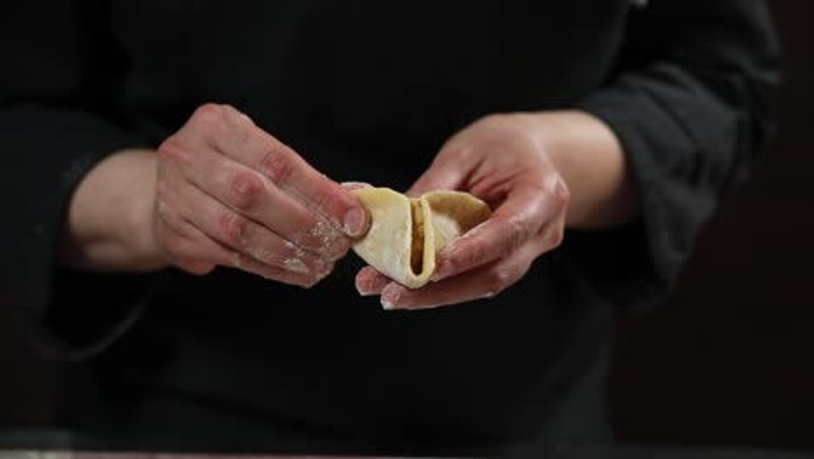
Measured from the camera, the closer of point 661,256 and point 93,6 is point 93,6.
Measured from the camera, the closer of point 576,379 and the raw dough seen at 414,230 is the raw dough seen at 414,230.
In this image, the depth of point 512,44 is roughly 848 millimeters.
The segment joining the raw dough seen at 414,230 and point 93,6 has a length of 214 millimeters.
